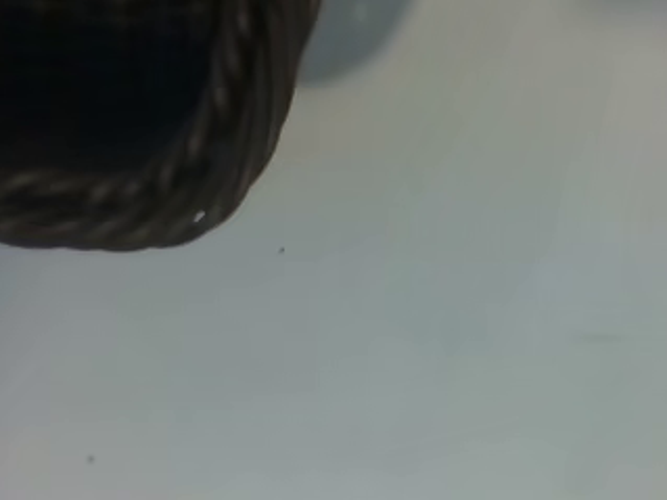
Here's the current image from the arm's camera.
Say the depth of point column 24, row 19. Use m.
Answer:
Somewhere near 0.309 m.
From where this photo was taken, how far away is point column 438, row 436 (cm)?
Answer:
Somewhere near 30.8 cm.
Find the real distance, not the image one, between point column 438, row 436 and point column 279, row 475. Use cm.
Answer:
Best guess: 4.9 cm.
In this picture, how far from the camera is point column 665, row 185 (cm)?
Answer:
Estimated at 29.2 cm.
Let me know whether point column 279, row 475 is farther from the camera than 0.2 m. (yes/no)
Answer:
Yes
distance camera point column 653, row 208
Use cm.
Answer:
Depth: 29.3 cm.
